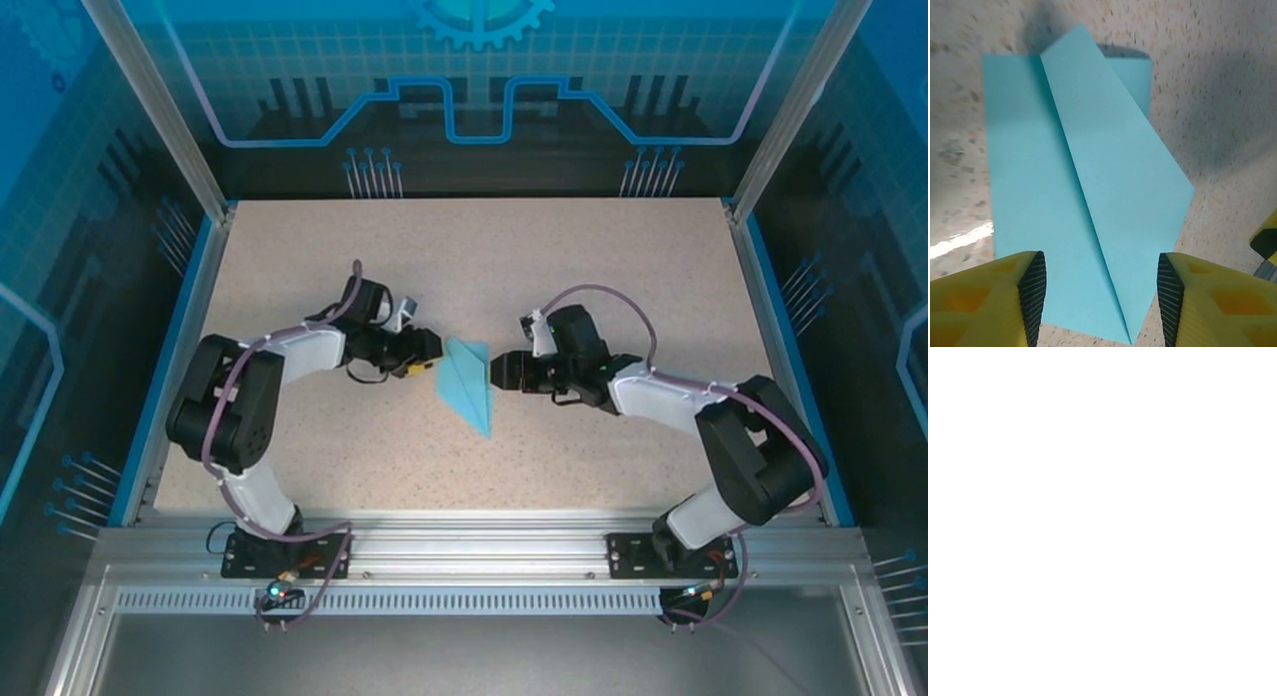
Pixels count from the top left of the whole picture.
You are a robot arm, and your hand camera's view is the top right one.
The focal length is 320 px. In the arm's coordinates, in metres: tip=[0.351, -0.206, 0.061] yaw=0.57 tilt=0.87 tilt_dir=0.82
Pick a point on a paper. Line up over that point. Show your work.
Paper: at (1081, 201)
Where the gripper would land: (1006, 214)
Error right in the picture ≈ 0.042 m
Error up in the picture ≈ -0.009 m (measured in the arm's xy plane; from this camera angle, the point appears above the landing spot)
Picture right, in the arm's axes = (cos(yaw), sin(yaw)) = (cos(0.57), sin(0.57)) = (0.842, 0.540)
Picture up, in the arm's axes = (-sin(yaw), cos(yaw)) = (-0.540, 0.842)
Move = error right · picture right + error up · picture up = 0.042 · (0.842, 0.540) + (-0.009) · (-0.540, 0.842) = (0.040, 0.015) m
Target = tip + move = (0.351, -0.206) + (0.040, 0.015) = (0.391, -0.191) m
Distance to move = √(0.040² + 0.015²) = 0.043 m
Lined up already (within 0.02 m)? 0.043 ≥ 0.02, so no
